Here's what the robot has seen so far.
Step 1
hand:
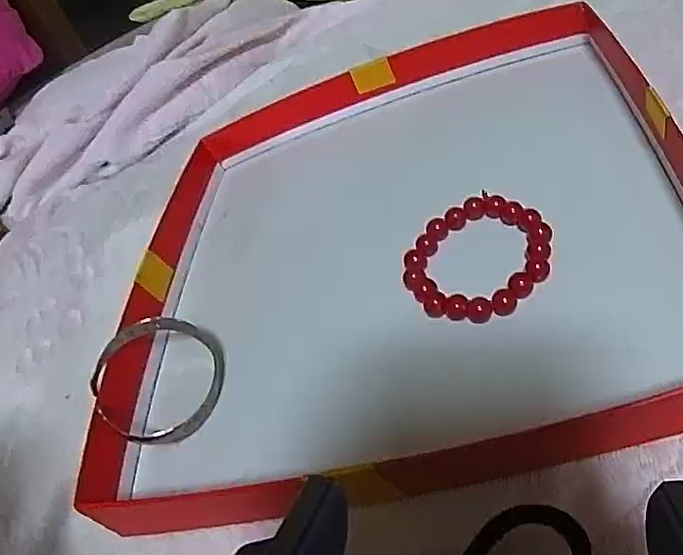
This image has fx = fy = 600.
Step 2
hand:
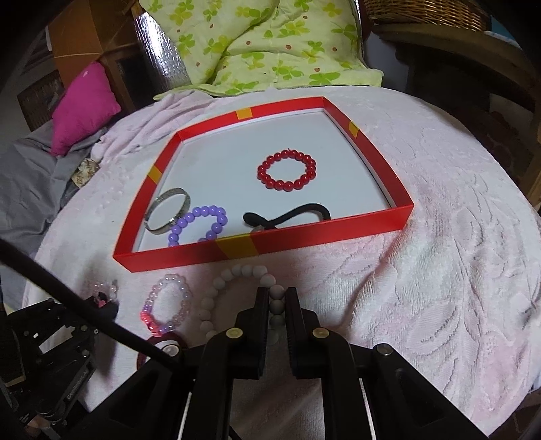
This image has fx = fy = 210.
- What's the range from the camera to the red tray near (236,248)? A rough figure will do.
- approximately 15cm
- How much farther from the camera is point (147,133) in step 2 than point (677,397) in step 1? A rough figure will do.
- 31cm
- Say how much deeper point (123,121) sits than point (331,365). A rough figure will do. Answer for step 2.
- approximately 45cm
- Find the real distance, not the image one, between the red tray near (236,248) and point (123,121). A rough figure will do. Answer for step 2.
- approximately 76cm
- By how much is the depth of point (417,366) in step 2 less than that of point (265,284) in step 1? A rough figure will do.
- 21cm
